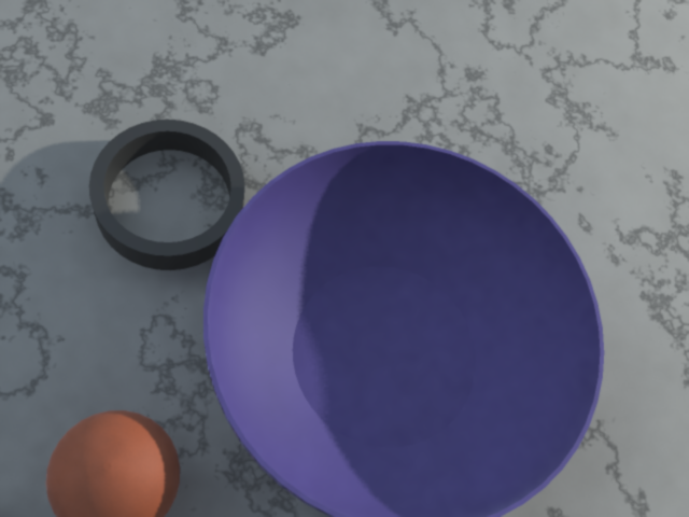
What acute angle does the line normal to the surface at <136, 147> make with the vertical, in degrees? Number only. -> 90
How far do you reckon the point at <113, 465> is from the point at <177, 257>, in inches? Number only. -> 5
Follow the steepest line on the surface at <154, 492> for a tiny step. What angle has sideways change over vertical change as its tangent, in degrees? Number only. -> 41
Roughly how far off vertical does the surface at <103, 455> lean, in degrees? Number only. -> 81
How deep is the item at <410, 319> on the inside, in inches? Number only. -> 3
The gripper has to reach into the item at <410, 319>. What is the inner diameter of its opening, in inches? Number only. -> 8
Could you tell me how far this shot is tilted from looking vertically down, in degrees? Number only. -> 24
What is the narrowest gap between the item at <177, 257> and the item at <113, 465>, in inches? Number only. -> 4
